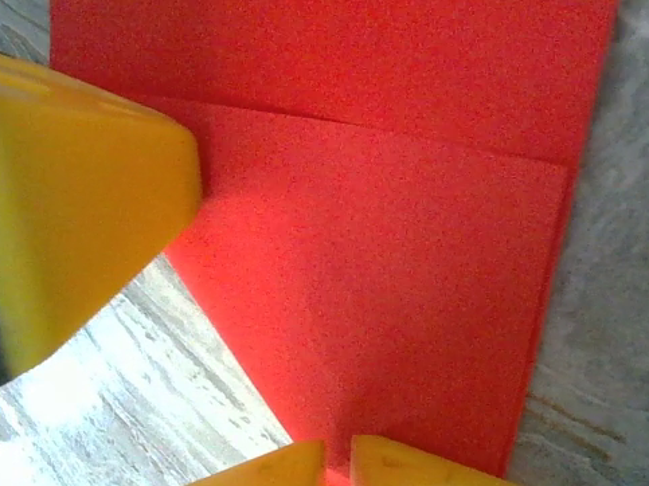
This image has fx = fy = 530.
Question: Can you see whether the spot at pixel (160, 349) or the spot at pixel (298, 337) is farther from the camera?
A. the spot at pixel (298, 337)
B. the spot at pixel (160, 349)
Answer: B

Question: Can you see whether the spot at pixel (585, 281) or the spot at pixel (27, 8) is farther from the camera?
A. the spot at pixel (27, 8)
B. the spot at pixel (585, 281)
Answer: A

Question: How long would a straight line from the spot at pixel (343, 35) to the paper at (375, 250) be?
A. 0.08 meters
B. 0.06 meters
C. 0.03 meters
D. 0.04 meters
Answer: C

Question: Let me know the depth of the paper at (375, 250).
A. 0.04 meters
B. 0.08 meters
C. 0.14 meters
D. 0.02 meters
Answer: B

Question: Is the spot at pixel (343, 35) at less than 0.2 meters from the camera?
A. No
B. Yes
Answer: B

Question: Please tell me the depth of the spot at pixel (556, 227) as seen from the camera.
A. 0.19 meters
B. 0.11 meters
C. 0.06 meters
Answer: C

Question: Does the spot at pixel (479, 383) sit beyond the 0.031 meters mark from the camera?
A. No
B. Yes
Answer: B

